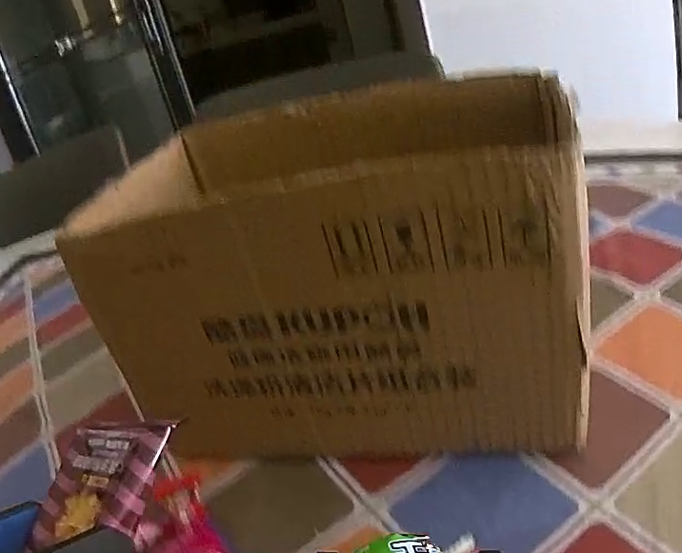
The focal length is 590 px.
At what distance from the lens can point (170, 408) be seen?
0.300 meters

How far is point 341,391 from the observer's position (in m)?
0.264

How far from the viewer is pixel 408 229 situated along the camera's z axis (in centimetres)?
21.1

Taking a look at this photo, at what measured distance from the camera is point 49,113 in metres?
1.833

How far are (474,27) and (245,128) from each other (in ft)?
3.738

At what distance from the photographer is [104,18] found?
1610 mm

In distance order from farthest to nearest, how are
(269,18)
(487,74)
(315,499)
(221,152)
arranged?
(269,18) > (221,152) > (487,74) > (315,499)

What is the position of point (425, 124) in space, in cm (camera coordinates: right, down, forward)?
(4.6, -9.0, 33.3)

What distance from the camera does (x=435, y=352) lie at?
9.37 inches

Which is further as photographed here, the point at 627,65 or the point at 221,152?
the point at 627,65

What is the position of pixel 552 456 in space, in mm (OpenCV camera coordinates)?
(102, 84, 259)

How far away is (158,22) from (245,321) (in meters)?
1.606

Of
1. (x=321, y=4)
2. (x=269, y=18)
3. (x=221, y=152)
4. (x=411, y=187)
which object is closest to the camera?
(x=411, y=187)

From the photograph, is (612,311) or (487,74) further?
(612,311)

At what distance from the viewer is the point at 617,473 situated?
0.239 m

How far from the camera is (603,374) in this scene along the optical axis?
11.71 inches

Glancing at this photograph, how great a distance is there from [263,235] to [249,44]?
11.543ft

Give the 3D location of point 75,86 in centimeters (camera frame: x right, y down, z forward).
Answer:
(-87.9, -67.2, 175.5)

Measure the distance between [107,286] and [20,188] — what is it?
0.925 m

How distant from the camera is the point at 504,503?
24.4 cm

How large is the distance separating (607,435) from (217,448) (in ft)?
0.684

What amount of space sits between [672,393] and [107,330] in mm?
294
